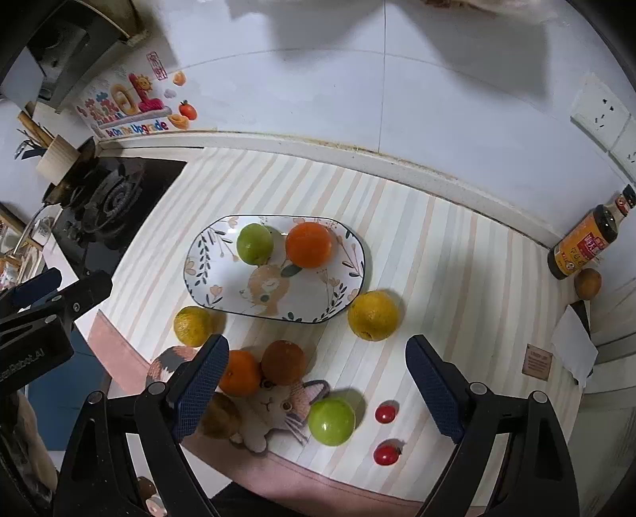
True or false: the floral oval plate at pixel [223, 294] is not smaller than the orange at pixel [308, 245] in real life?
true
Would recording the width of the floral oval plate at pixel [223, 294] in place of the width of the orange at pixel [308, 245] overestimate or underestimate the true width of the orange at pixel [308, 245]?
overestimate
